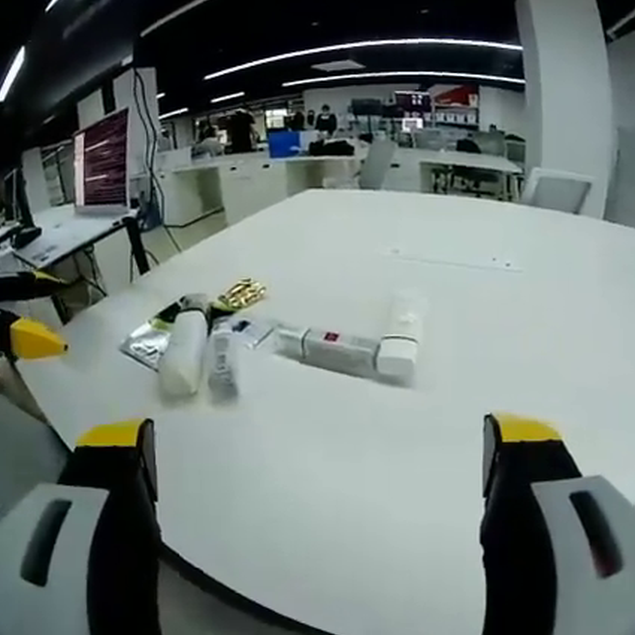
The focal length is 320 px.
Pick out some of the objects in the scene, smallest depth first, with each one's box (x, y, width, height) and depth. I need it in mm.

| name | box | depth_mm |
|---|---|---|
| white bottle | [157, 294, 52, 103] | 308 |
| white bottle | [375, 291, 51, 91] | 310 |
| computer monitor | [73, 109, 57, 102] | 594 |
| gray mesh chair | [521, 167, 74, 48] | 952 |
| gray mesh chair | [359, 140, 38, 50] | 2142 |
| blue box | [267, 131, 33, 27] | 2812 |
| gray mesh chair | [475, 131, 32, 26] | 3059 |
| gray mesh chair | [505, 139, 21, 27] | 3284 |
| computer monitor | [394, 91, 38, 23] | 4583 |
| computer monitor | [350, 99, 34, 18] | 5364 |

